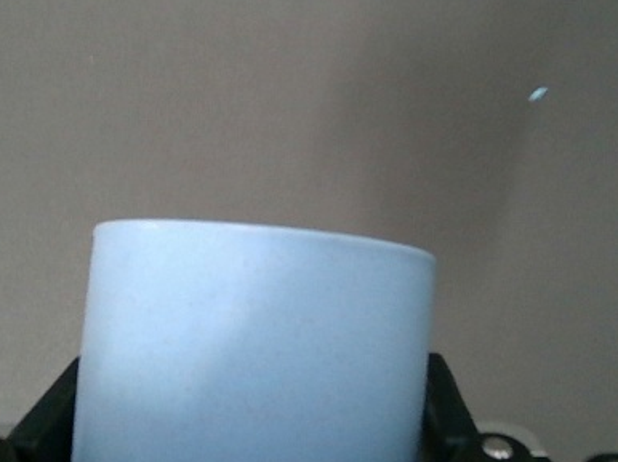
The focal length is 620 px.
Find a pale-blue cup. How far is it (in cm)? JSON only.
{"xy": [255, 360], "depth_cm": 10.2}
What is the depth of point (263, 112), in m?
0.327
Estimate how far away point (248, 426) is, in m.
0.102
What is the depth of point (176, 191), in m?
0.329
